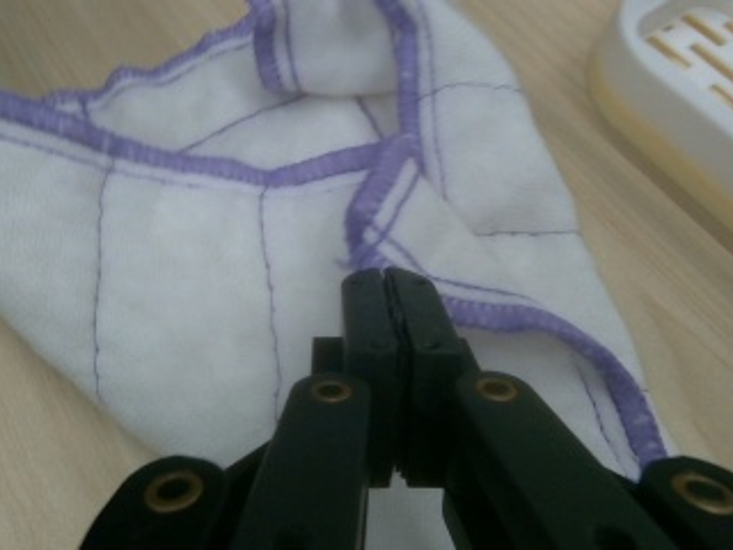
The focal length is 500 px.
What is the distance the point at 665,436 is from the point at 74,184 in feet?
0.549

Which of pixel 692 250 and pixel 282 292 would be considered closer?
pixel 282 292

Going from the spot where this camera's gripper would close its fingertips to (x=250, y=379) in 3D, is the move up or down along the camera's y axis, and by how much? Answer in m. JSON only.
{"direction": "down", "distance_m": 0.020}

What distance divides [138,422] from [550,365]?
9.9cm

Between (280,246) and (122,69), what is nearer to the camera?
(280,246)

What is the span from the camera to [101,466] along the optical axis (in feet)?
0.426

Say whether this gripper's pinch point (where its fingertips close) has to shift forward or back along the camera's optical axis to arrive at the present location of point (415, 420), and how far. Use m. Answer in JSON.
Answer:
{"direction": "back", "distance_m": 0.036}

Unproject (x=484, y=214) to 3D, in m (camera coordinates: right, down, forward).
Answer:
(0.032, -0.016, 0.137)

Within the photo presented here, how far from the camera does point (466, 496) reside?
6.9cm

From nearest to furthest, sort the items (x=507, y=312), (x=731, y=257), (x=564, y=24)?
1. (x=507, y=312)
2. (x=731, y=257)
3. (x=564, y=24)

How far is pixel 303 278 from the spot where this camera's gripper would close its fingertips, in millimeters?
31

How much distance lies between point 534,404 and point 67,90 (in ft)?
0.620

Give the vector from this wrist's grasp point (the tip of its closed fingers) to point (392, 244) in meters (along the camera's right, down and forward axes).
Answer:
(0.005, -0.014, 0.014)

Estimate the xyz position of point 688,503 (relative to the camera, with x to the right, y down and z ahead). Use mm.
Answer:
(35, 25, 56)

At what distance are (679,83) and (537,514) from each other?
0.506 ft

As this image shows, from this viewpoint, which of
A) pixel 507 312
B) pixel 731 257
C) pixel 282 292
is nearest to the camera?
pixel 507 312

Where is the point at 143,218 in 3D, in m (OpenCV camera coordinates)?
(-0.065, -0.016, 0.141)

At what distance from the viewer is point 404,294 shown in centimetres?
9.2

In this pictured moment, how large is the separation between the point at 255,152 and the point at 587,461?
0.137 m

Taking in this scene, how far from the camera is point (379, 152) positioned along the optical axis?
157mm

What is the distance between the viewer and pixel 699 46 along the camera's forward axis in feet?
0.581

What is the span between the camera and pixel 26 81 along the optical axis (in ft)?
0.584

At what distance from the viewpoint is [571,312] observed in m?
0.128

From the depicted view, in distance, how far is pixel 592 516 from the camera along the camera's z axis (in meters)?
0.050

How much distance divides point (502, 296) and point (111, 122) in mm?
141

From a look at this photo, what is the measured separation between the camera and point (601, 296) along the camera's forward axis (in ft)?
0.445

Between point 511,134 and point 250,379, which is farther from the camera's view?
point 511,134
